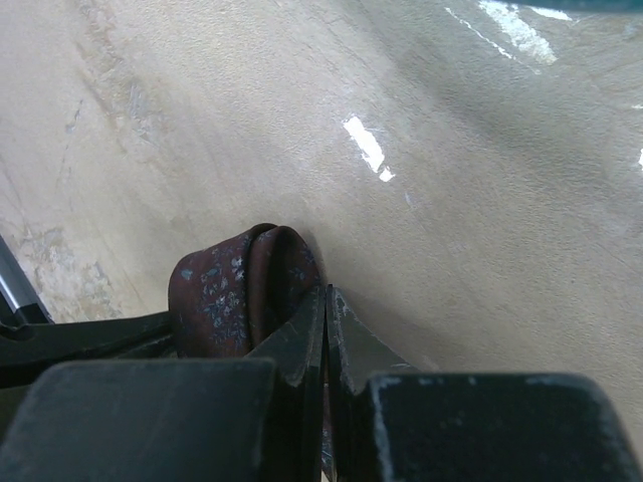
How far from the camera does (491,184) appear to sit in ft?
0.383

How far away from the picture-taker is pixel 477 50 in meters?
0.111

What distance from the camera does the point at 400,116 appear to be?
12.5cm

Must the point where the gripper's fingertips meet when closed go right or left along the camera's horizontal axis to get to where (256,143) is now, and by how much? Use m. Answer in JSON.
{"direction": "left", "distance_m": 0.027}

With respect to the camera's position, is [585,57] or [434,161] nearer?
[585,57]

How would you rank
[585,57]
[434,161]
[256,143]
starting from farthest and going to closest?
1. [256,143]
2. [434,161]
3. [585,57]

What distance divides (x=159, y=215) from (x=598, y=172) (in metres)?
0.178

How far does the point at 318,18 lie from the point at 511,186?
8.3 centimetres

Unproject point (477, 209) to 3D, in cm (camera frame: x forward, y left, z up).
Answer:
(12.0, -4.5, 1.2)

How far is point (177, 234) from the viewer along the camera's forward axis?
0.189m

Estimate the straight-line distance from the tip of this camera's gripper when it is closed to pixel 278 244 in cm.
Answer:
2.7

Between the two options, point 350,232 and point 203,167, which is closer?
point 350,232

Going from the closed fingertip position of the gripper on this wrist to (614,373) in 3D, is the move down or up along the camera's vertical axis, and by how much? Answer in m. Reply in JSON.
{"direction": "down", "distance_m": 0.018}

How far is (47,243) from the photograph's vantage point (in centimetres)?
25.2

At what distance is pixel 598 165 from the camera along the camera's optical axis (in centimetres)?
10.3

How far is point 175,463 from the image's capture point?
0.029 metres

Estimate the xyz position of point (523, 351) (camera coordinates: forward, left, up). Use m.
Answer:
(0.123, -0.061, -0.033)

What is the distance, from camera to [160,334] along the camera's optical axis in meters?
0.146

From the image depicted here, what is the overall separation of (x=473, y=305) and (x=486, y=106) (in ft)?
0.200

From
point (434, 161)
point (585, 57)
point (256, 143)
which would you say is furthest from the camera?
point (256, 143)

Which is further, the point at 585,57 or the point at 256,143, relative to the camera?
the point at 256,143

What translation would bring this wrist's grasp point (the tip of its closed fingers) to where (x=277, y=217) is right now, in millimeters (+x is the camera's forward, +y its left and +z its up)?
(8, 19, 30)

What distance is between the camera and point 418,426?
30 millimetres

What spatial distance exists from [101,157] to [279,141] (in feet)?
0.376

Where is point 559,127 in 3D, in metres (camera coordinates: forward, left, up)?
(0.105, -0.062, 0.032)

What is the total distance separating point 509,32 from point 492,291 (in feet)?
0.244

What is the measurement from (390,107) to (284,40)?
4.7cm
